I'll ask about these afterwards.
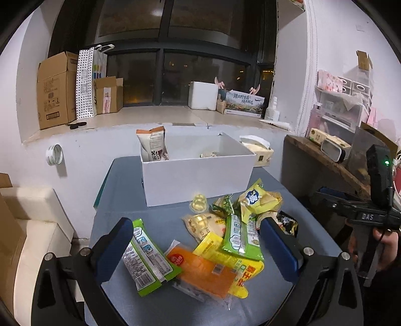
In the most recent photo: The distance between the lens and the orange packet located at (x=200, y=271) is 0.206 m.
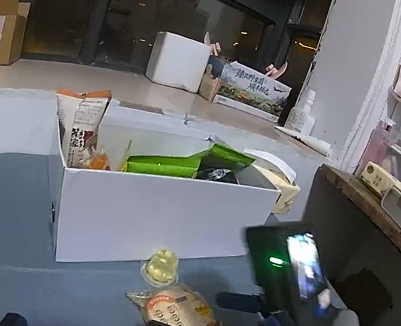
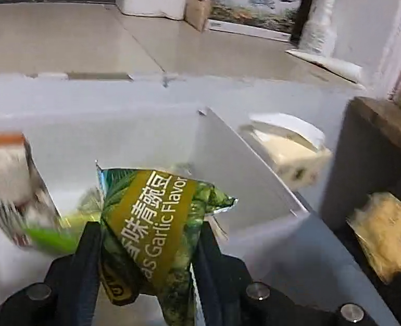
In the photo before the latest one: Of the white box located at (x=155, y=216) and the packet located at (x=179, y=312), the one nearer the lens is the packet.
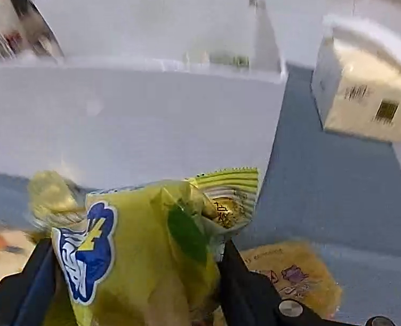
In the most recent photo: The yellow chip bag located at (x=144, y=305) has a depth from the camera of 0.089 m.
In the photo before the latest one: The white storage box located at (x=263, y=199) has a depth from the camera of 0.335 m.
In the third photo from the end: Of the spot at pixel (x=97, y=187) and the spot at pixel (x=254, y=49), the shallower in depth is the spot at pixel (x=97, y=187).
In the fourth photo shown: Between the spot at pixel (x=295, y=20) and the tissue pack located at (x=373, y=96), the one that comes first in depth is the tissue pack located at (x=373, y=96).
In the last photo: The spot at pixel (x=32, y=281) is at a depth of 0.081 m.
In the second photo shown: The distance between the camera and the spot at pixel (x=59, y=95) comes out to 0.360 m.
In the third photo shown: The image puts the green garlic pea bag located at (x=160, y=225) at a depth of 0.111 m.
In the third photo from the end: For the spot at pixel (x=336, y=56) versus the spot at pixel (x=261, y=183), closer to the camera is the spot at pixel (x=261, y=183).
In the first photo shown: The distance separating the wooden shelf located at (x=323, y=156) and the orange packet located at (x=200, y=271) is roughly 0.695 m.
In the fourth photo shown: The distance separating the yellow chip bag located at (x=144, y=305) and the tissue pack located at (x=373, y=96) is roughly 0.311 m.
